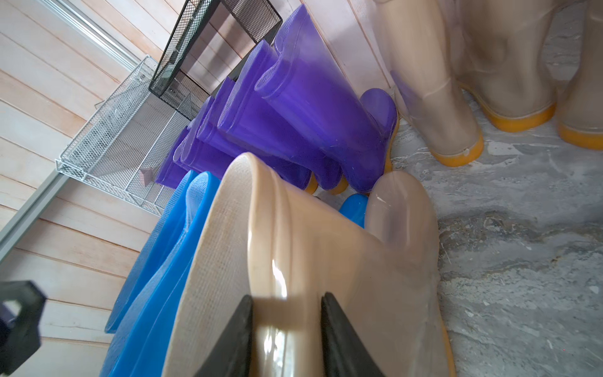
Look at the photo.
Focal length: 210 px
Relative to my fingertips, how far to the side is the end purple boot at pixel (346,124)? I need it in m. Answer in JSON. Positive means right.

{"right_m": 0.073}

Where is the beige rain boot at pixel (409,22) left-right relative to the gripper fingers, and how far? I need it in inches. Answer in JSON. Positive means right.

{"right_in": 3.7}

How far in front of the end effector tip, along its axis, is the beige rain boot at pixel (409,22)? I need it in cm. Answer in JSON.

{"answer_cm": 14.2}

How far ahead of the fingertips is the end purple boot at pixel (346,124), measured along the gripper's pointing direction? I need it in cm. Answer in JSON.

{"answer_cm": 22.0}

